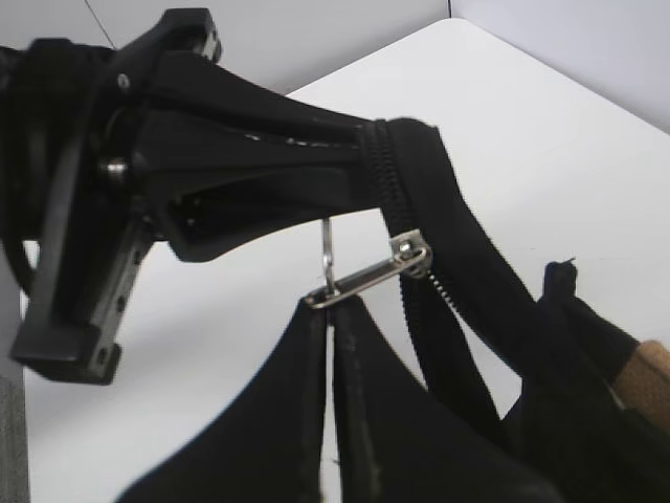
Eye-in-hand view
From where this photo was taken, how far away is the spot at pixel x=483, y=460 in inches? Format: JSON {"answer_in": 2.4}
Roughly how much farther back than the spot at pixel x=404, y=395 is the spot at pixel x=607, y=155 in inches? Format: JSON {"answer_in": 13.6}
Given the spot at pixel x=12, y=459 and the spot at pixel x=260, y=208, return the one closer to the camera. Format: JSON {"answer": "spot at pixel x=260, y=208"}
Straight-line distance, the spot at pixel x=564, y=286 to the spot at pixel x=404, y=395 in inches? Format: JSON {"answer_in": 3.8}
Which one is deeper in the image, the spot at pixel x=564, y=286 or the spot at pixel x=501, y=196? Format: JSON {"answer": "spot at pixel x=501, y=196"}
